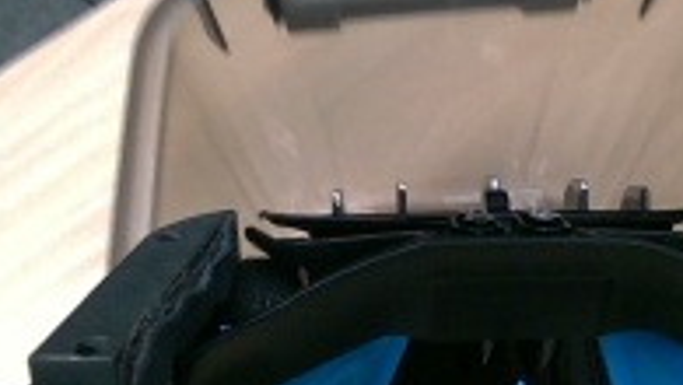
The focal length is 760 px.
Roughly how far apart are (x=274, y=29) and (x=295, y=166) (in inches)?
3.48

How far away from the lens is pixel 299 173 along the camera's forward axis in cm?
33.1

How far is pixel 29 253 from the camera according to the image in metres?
0.34

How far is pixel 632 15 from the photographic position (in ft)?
0.76

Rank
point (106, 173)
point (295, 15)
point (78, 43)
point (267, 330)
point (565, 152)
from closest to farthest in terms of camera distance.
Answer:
point (267, 330) → point (295, 15) → point (565, 152) → point (106, 173) → point (78, 43)

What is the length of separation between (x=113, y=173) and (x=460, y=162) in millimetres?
153

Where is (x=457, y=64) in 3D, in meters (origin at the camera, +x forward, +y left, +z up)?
(0.264, -0.041, 0.044)

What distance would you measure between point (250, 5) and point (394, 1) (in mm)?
44

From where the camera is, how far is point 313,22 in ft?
0.80

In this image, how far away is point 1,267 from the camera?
333 millimetres

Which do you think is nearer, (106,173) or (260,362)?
(260,362)

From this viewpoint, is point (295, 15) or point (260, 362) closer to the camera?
point (260, 362)

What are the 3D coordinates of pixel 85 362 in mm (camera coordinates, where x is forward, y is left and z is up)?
(67, 22, -15)

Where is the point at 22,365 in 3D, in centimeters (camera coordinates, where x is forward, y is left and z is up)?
(31.1, 12.4, -6.9)

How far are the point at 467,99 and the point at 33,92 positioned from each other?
0.21m

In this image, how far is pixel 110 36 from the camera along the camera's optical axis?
0.39m

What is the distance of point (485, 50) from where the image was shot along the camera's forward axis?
25.7 centimetres

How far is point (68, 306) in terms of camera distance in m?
0.32

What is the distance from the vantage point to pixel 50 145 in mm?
360

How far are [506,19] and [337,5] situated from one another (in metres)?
0.05

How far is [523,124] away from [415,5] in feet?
0.26

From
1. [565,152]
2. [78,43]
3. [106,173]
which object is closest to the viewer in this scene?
[565,152]
